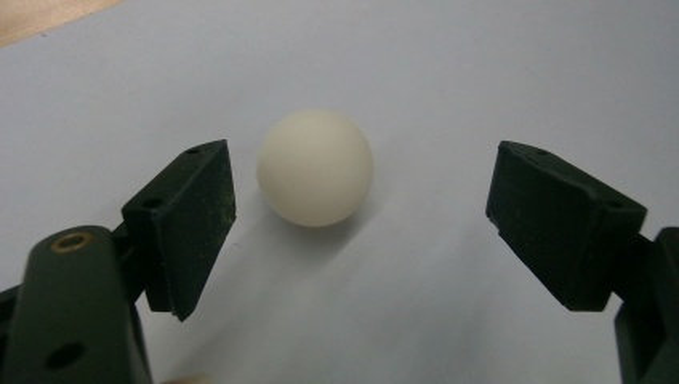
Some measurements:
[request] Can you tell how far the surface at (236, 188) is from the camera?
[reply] 0.135 m
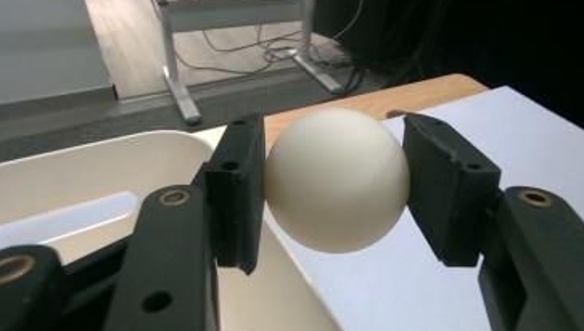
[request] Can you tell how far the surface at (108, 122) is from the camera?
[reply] 1.603 m
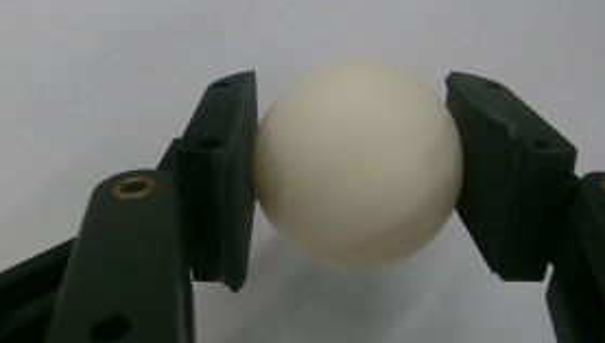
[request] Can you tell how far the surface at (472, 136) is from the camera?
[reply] 0.096 m
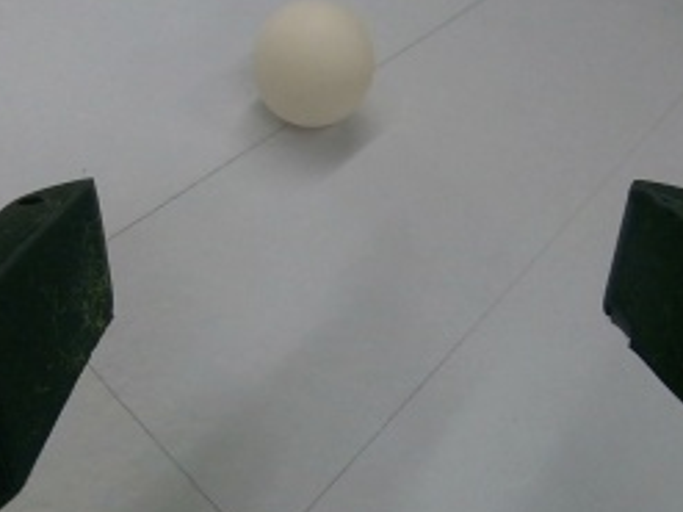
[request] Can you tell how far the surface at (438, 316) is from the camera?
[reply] 0.174 m
